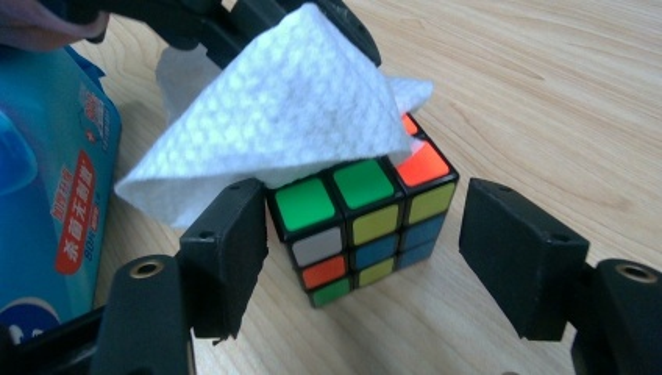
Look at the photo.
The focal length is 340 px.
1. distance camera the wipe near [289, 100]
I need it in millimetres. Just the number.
85
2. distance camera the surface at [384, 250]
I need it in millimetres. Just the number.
105
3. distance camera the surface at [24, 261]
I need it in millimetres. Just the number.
105
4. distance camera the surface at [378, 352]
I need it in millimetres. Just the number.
124
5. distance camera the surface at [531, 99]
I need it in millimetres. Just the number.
199
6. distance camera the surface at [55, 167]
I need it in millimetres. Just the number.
131
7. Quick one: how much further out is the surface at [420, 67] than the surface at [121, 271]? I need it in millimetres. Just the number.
163
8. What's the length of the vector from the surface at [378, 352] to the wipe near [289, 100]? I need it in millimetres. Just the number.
95
